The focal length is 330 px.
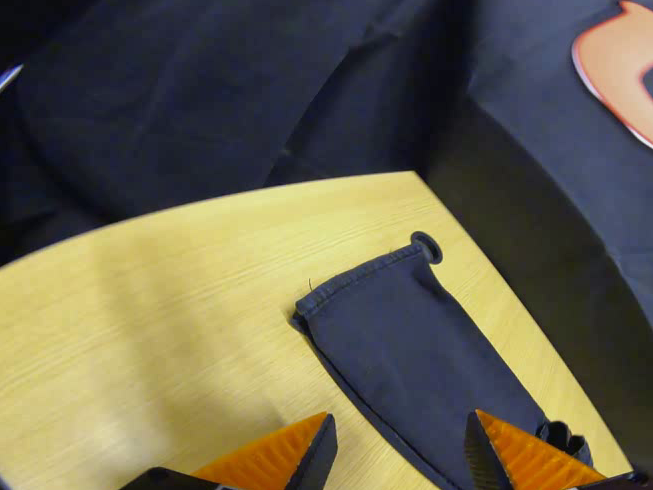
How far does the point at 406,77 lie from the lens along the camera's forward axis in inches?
18.92

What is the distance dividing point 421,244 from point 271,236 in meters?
0.205

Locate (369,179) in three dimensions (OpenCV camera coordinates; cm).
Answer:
(5.9, -11.1, 46.3)

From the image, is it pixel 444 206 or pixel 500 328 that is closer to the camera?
pixel 500 328

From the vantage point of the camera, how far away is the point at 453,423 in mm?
222

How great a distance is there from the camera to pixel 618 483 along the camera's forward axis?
3.4 cm

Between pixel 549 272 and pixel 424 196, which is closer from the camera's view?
pixel 549 272

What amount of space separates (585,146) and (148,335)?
52.5 centimetres

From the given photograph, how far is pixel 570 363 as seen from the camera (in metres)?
0.394

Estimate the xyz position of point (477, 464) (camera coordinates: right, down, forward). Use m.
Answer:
(0.055, 0.100, 0.089)

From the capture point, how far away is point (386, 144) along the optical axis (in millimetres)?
567

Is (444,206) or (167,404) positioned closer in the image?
(167,404)

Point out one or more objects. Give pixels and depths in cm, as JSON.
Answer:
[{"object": "cuff hem", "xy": [359, 277], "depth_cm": 28.8}, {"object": "jeans", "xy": [414, 355], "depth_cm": 26.0}]

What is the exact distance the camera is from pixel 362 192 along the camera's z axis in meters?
0.430

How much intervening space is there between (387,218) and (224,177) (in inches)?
14.26

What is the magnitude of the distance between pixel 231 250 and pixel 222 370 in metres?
0.117

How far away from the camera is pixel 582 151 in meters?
0.310

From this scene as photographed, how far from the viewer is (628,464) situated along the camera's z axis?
0.923ft
